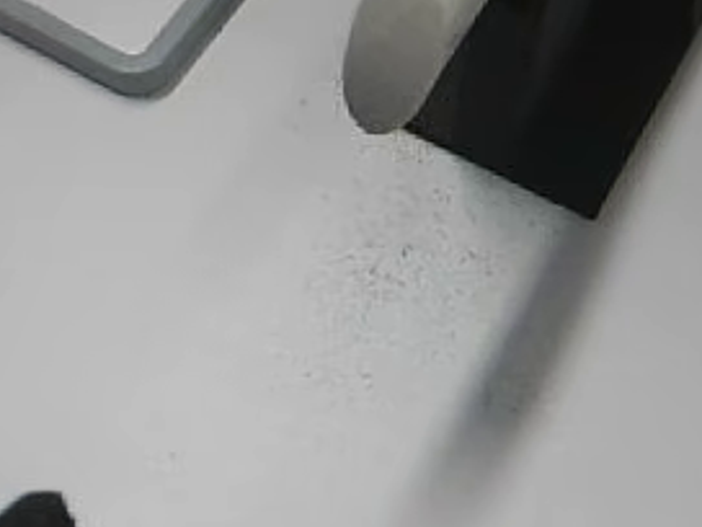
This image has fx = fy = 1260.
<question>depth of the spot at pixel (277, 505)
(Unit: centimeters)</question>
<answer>Depth: 34.0 cm.</answer>
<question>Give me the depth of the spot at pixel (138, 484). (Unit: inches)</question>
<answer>The depth is 13.5 in.</answer>
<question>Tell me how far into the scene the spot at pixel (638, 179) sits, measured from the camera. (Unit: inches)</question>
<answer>I'd say 15.2 in.</answer>
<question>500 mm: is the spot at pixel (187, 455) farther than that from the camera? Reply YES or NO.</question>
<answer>NO</answer>
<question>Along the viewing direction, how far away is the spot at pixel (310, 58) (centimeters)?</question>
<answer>Its depth is about 40.8 cm.</answer>
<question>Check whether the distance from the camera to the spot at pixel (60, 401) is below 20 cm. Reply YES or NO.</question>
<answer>NO</answer>
